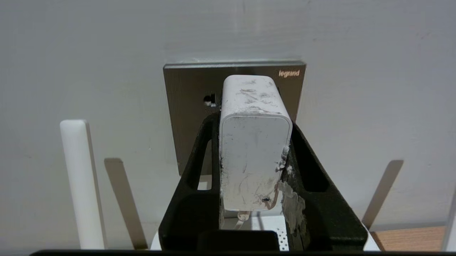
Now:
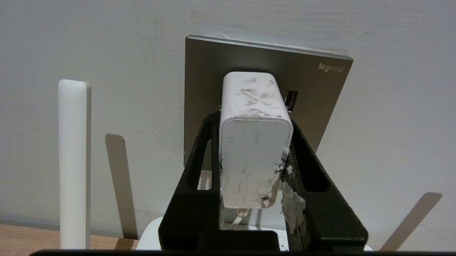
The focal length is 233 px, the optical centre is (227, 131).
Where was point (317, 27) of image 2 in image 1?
[271, 42]
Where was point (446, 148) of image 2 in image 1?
[397, 122]
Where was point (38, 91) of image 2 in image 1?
[37, 132]
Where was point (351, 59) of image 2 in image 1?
[304, 64]
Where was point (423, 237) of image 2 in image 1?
[396, 199]
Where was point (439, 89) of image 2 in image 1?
[380, 76]
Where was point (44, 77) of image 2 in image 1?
[40, 119]
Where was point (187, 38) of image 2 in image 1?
[164, 68]
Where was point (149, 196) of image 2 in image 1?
[152, 207]
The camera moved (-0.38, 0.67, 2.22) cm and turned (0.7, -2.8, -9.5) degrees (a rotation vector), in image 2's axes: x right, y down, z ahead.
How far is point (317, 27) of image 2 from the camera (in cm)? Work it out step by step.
Match in image 1: (271, 42)
Lens distortion: small
Without the rotation = (271, 42) rotated by (-0.7, 2.8, 9.5) degrees = (297, 54)
Parallax in y = 54 - 27 = 27 px
Pixels from centre = 54 - 131 = -77 px
Depth = (focal length * move down - pixels from centre * move ahead) / parallax = (233 * 0.67 - (-77) * 2.22) / 27 = (156.11 - (-170.94)) / 27 = 327.05 / 27 = 12.1 cm
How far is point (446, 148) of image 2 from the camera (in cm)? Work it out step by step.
Match in image 1: (397, 122)
Lens distortion: small
Without the rotation = (397, 122) rotated by (-0.7, 2.8, 9.5) degrees = (414, 155)
Parallax in x = 414 - 446 = -32 px
Pixels from centre = 414 - 227 = 187 px
Depth = (focal length * move right - pixels from centre * move ahead) / parallax = (233 * (-0.38) - 187 * 2.22) / (-32) = (-88.54 - 415.14) / (-32) = -503.68 / (-32) = 15.7 cm
